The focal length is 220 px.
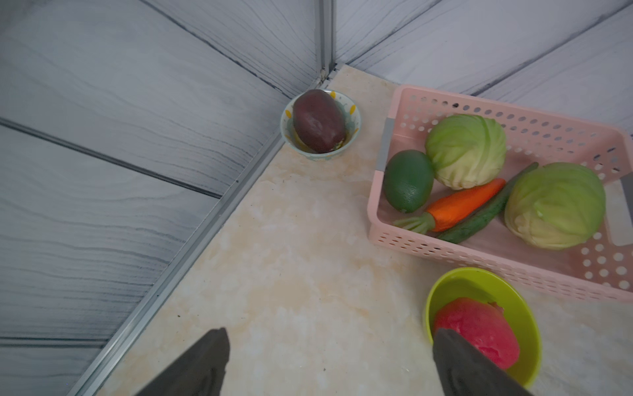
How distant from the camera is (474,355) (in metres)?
0.073

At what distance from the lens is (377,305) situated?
27.3 centimetres

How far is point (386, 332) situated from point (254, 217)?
223 mm

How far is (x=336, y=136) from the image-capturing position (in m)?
0.314

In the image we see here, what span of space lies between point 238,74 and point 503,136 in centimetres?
35.8

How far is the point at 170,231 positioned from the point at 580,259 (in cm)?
53.9

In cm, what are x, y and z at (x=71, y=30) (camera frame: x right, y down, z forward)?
(-19.7, -13.0, 17.4)

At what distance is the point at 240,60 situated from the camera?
0.313 metres

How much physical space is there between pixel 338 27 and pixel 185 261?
1.497ft

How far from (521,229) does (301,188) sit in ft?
0.923

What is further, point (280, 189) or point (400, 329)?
point (280, 189)

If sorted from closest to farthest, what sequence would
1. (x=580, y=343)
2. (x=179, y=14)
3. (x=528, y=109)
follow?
(x=179, y=14) → (x=580, y=343) → (x=528, y=109)

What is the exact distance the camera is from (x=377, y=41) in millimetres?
404

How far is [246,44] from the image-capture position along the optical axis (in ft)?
1.027

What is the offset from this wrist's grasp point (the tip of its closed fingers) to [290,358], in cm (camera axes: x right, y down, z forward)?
(-3.7, 11.2, 15.9)

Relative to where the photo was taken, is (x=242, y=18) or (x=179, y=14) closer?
(x=179, y=14)

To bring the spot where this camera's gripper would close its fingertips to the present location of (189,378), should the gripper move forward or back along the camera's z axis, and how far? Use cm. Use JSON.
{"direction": "back", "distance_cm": 2.8}

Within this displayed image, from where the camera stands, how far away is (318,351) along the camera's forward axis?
0.256m

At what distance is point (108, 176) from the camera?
0.235 metres

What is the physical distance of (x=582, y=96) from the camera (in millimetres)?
320

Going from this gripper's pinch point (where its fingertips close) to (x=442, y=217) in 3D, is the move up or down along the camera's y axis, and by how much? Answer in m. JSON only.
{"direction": "up", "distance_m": 0.038}

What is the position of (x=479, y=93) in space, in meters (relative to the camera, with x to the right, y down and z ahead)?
(0.271, -0.182, 0.382)

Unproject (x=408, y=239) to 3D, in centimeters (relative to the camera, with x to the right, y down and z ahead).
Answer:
(9.2, 3.3, 23.7)

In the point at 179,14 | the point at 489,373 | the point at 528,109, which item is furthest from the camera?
the point at 528,109

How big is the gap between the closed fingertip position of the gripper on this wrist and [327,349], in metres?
0.192

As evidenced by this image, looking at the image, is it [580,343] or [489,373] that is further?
[580,343]

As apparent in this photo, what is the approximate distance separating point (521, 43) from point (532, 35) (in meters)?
0.013
